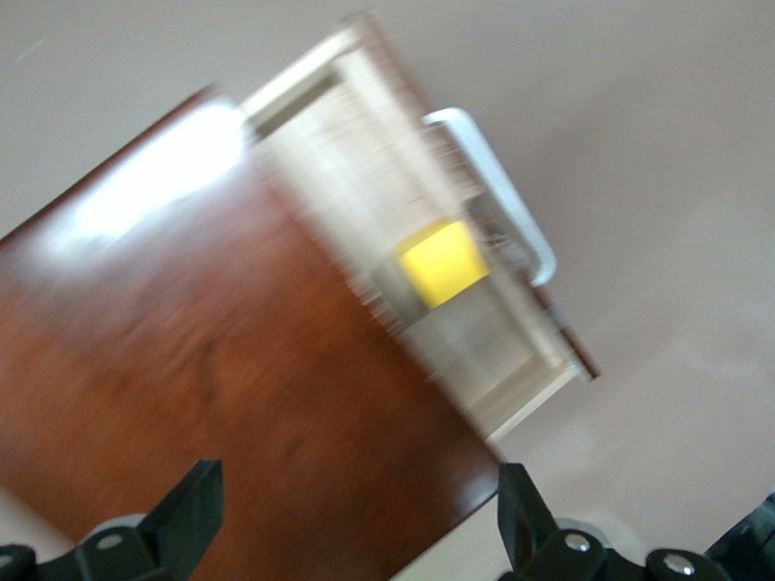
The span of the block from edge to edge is 5.9 centimeters.
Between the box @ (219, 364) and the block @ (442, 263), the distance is 17.4 centimeters.
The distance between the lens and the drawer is 37.2 centimeters.
